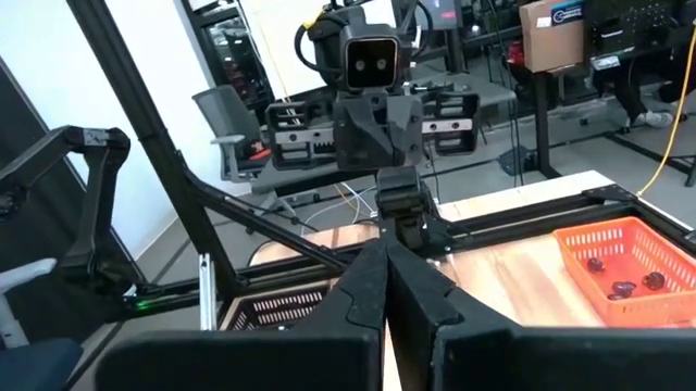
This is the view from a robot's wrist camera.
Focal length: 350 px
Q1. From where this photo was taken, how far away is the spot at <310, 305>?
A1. 22.2 inches

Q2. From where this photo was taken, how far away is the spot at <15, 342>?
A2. 49.9 inches

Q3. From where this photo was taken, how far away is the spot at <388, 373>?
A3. 17.5 inches

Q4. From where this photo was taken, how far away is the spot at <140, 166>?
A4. 117.3 inches

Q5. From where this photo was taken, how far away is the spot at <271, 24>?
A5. 112.8 inches

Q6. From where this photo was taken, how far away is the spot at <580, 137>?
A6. 112.1 inches

